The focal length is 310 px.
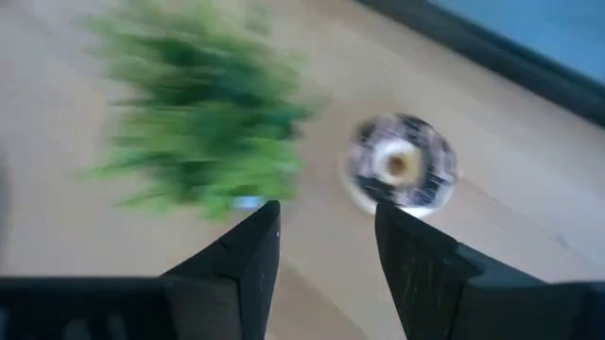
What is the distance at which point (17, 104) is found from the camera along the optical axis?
329mm

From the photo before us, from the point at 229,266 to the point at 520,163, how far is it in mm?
263

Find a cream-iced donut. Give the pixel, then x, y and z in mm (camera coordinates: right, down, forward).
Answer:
[402, 161], at (76, -6, 233)

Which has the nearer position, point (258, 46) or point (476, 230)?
point (476, 230)

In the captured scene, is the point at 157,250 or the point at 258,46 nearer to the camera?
the point at 157,250

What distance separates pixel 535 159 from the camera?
0.243 metres

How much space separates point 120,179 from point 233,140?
19.4cm

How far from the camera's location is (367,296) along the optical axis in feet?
0.745

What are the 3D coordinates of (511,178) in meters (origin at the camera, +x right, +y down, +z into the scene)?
(0.166, 0.008, 0.241)

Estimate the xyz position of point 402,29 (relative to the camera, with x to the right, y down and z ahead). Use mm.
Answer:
(97, -136, 297)

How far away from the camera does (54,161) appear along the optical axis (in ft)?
0.984

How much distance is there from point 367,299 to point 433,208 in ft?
0.272

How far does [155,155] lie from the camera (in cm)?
14.9

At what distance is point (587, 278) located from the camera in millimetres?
212

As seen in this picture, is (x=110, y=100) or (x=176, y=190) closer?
(x=176, y=190)

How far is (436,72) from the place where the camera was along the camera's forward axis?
10.95 inches

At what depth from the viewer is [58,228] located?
0.909 feet
